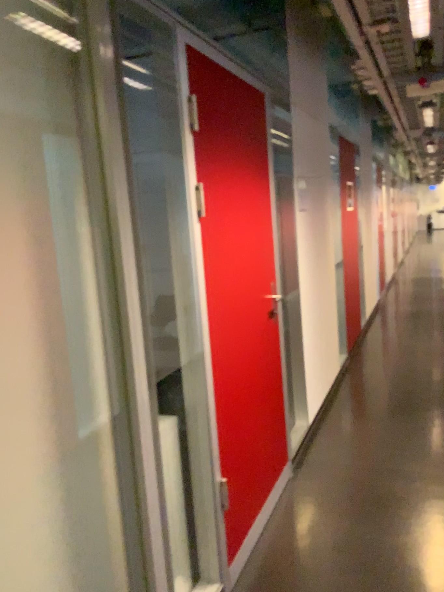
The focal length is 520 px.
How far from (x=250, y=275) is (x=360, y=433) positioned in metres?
1.61

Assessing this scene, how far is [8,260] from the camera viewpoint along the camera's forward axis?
1021 mm

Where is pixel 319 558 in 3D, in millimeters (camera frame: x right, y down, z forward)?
(417, 1128, 2252)

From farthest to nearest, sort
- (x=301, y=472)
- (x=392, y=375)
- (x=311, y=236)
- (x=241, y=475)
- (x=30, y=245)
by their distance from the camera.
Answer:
1. (x=392, y=375)
2. (x=311, y=236)
3. (x=301, y=472)
4. (x=241, y=475)
5. (x=30, y=245)

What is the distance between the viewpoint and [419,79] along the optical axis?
135 inches

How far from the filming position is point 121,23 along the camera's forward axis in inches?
67.4

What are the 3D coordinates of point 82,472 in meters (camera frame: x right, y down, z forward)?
(-0.33, 0.42, 1.24)

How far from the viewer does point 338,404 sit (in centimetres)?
393

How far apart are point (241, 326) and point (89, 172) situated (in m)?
1.24

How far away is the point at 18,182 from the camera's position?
1.05 m

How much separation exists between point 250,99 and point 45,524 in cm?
200

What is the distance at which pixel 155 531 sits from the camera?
1338mm

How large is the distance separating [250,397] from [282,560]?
2.31ft

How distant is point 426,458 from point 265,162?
1.92 meters

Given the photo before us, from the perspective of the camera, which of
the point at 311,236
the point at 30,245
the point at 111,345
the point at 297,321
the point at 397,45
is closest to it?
the point at 30,245

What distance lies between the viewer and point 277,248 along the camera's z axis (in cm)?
307

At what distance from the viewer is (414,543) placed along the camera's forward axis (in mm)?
2295

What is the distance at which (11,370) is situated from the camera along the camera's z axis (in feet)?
3.37

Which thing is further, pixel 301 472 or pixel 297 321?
pixel 297 321

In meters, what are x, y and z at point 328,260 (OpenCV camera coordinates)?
(0.86, -0.29, 4.16)

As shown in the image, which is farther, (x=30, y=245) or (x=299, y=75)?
(x=299, y=75)

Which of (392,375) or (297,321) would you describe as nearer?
(297,321)

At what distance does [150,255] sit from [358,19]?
56.4 inches
